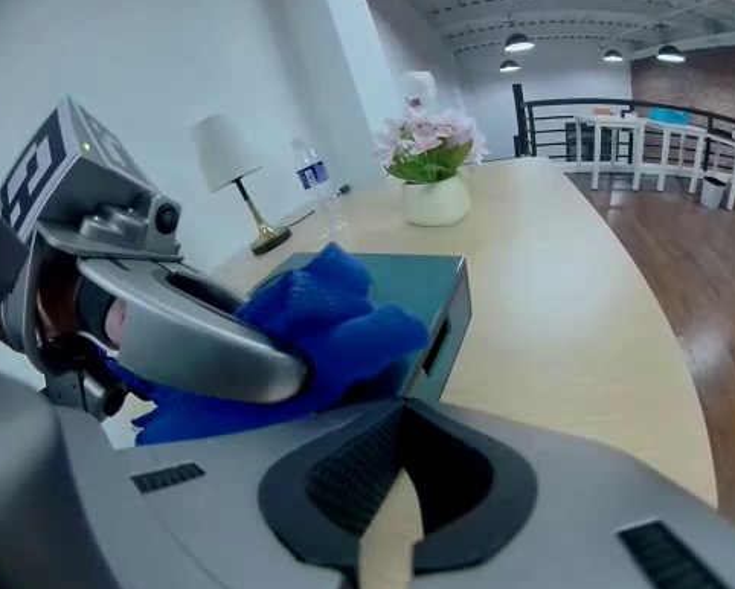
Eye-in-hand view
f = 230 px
which one closer to camera, the cloth seen at <316, 319> or point <395, 257>? cloth seen at <316, 319>
If I'm looking through this camera, how far away is point <513, 231>? (Unit: cm) Leave out the unit. 29.1
For this image, is the camera closer to point <531, 164> or not, when compared with point <578, 382>? Return a boolean. False
How far is it from point <622, 258> over to the cloth seen at <316, 319>? (Unit: cm) Leave out the unit. 32.7
hey which is further back, point <320, 281> or point <622, 258> point <622, 258>
What's the z-distance of point <462, 75> from the camera? (Unit: cm) Leave out the unit. 333.2
